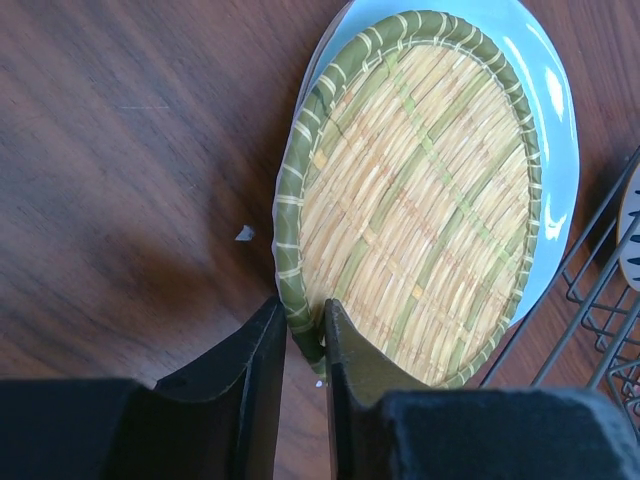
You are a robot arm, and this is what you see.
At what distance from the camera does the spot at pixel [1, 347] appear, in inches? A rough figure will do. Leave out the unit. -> 5
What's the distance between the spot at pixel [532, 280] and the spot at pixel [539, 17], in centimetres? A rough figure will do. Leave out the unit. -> 17
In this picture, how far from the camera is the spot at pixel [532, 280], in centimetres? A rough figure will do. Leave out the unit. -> 24
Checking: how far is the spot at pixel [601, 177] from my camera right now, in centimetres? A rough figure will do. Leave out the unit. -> 30
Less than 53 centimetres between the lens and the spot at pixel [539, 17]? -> Yes.
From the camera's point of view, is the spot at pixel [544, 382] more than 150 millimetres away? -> Yes.
